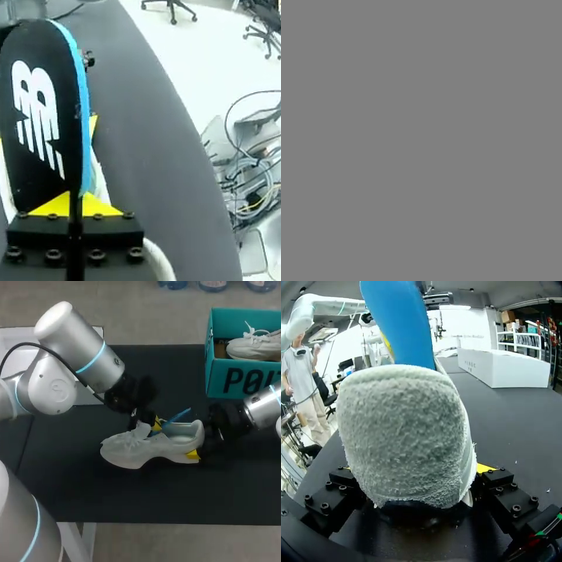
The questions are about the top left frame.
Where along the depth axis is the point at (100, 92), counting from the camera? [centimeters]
roughly 31.1 centimetres

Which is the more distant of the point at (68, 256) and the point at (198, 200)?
the point at (198, 200)

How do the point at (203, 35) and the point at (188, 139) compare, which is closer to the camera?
the point at (188, 139)

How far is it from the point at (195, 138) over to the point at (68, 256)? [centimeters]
roughly 27.1 centimetres

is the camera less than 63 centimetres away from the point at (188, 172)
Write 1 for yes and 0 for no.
1

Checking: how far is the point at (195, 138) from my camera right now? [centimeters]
roughly 31.5 centimetres

